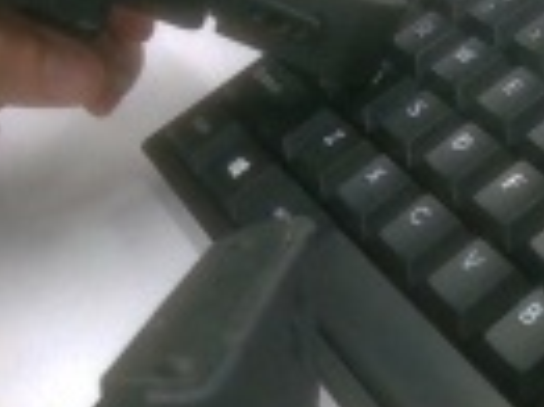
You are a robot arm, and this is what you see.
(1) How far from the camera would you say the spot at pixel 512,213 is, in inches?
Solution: 7.0in
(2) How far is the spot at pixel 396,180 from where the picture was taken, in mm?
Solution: 200mm
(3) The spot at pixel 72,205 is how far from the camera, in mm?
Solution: 277mm
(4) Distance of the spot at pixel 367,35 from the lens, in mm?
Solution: 215mm
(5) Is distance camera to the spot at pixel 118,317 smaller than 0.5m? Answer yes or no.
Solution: yes
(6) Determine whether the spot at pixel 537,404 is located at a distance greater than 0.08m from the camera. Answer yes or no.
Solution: yes
